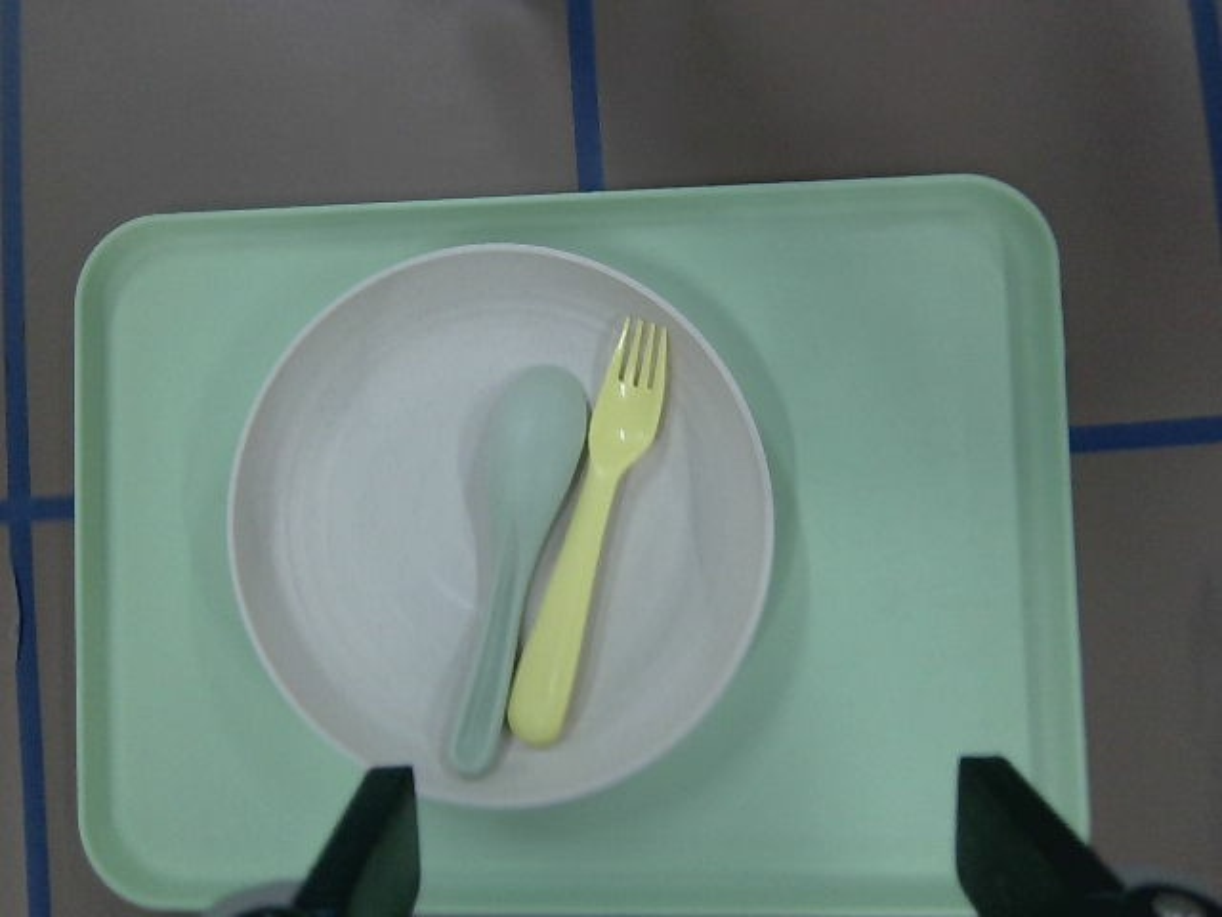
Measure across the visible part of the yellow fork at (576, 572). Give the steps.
Real size ≈ 16.0 cm
Endpoints: (524, 739), (654, 326)
Size in the image = √((654 - 524)² + (739 - 326)²) = 433 px
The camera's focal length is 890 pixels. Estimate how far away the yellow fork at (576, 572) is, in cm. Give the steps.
Distance from the camera = focal length × real size / size in the image = 890 × 16.0 / 433 = 32.9 cm
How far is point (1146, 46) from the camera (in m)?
0.334
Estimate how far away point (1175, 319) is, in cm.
32.8
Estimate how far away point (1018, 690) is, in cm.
32.4
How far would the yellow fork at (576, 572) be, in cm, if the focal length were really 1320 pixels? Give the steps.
Distance from the camera = focal length × real size / size in the image = 1320 × 16.0 / 433 = 48.8 cm
